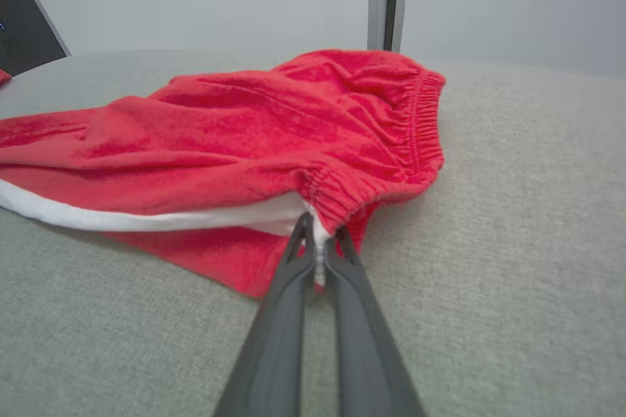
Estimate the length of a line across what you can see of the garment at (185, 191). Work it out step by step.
Real size ~ 24.2 cm
Endpoints: (37, 218), (439, 145)
Size in pixels = sqrt((439 - 37)**2 + (218 - 145)**2) = 409 px
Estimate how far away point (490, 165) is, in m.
0.172
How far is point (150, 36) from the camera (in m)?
0.751
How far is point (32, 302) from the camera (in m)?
0.134
